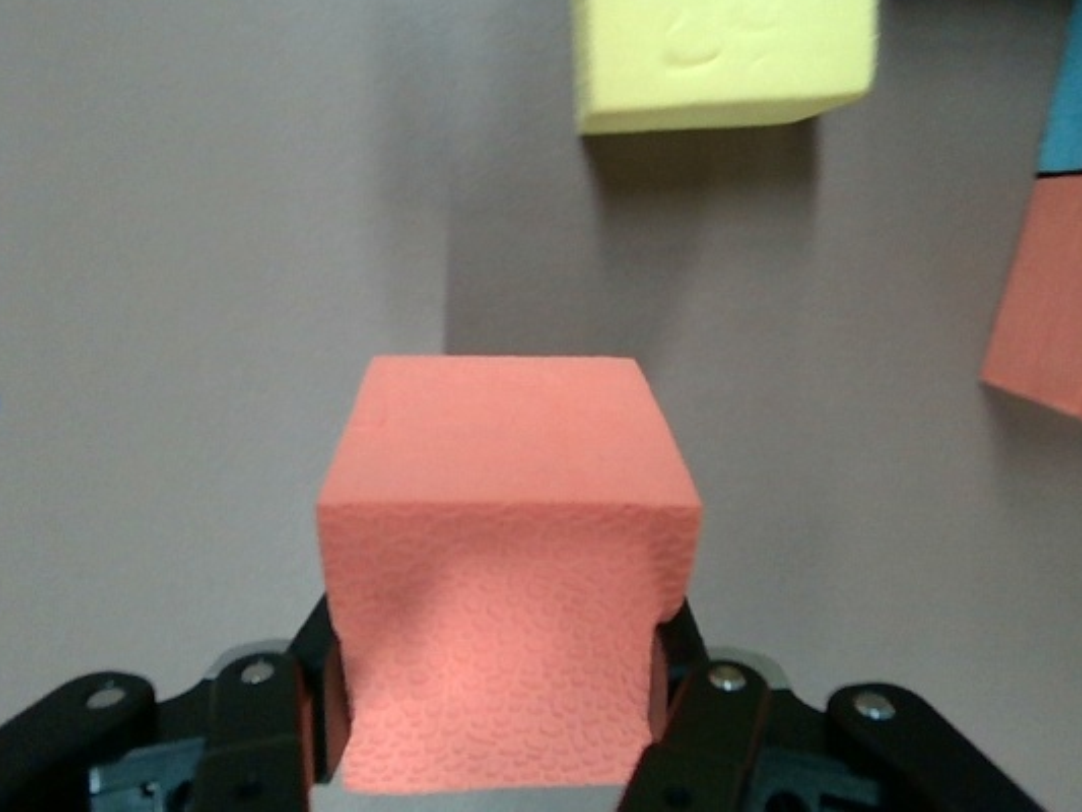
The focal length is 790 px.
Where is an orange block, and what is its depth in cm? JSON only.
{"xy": [508, 506], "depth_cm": 11.9}
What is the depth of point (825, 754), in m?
0.11
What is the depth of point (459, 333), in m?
0.24
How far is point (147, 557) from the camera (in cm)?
24.9
